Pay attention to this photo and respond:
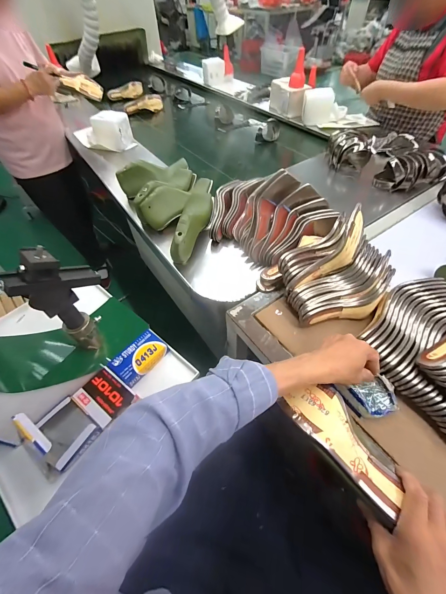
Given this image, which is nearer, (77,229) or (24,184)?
(24,184)

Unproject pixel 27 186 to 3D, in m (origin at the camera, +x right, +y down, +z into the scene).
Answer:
(-0.921, -0.521, 1.221)

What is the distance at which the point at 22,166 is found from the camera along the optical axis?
108.7 cm

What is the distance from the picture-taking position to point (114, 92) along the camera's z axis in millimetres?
1562

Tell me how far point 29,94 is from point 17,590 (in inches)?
54.04

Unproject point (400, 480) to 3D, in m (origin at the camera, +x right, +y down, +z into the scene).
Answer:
(0.219, 0.226, 0.319)

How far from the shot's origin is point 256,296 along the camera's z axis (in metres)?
0.592

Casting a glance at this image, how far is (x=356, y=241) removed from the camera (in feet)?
1.715

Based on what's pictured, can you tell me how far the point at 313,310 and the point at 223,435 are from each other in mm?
303

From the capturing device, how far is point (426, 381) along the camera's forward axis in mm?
412

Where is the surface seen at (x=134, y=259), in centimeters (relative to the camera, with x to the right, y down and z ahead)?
(-58.9, -24.7, 172.5)

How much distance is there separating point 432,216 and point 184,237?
2.447 feet

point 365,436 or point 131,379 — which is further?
point 131,379

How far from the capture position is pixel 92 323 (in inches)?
22.27

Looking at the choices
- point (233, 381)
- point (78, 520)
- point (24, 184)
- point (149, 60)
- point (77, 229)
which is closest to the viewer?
point (78, 520)

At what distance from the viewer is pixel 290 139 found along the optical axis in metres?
1.218

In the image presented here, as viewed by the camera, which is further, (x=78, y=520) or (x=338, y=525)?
(x=338, y=525)

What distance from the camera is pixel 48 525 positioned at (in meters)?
0.176

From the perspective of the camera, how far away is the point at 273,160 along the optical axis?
1.264 meters

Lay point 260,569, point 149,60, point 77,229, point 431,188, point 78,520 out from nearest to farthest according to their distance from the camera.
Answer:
point 78,520 < point 260,569 < point 431,188 < point 77,229 < point 149,60

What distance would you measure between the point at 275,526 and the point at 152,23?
291.4cm

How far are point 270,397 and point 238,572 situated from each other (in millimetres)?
382

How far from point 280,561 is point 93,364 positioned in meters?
0.535
